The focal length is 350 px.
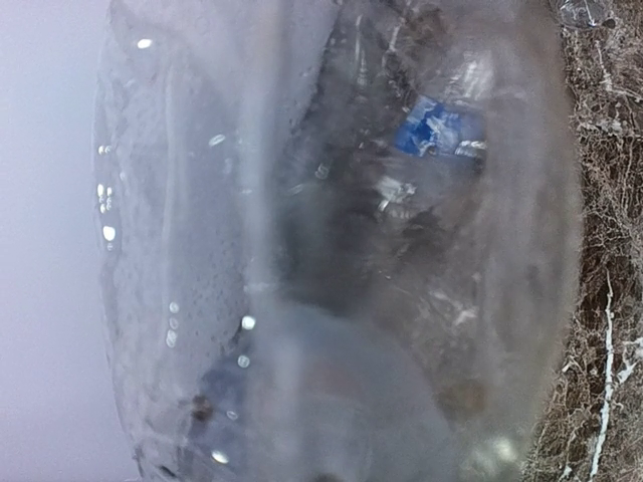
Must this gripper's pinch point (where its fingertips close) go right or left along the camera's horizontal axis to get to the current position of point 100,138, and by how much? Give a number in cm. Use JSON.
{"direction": "left", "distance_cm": 28.3}

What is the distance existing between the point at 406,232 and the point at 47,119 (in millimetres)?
468

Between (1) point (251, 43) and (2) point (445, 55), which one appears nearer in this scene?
(2) point (445, 55)

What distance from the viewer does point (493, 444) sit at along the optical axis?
0.813 feet

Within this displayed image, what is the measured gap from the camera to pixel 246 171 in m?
0.540

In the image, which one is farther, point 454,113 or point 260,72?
point 260,72

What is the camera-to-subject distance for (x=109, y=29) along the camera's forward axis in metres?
0.353

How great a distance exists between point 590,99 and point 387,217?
0.266 metres

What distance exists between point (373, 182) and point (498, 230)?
0.574 feet

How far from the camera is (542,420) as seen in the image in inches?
8.84

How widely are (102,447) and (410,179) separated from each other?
0.620 m

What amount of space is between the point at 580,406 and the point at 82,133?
0.615 meters

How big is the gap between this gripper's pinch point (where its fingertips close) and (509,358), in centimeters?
24.8

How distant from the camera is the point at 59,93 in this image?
33.4 centimetres

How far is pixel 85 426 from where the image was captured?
16.02 inches

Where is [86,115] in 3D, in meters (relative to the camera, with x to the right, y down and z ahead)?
(-0.297, -0.165, 0.365)

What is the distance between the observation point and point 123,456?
1.479 ft

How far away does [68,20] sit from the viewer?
31.3cm

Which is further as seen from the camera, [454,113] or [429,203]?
[429,203]

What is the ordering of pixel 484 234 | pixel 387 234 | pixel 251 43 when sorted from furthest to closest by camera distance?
pixel 251 43
pixel 387 234
pixel 484 234

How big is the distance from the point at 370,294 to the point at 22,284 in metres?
0.451

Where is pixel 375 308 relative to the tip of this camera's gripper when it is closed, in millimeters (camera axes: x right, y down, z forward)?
(68, 22, 293)

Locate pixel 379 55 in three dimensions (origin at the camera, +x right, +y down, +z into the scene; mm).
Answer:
(100, -283, 466)

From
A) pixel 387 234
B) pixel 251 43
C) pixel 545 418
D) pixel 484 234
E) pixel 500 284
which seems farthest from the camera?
pixel 251 43

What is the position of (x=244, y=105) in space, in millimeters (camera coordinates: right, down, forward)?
(-110, -217, 516)

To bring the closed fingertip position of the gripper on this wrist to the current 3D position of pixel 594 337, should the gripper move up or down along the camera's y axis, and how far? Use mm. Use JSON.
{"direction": "down", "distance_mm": 26}

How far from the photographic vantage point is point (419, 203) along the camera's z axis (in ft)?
1.217
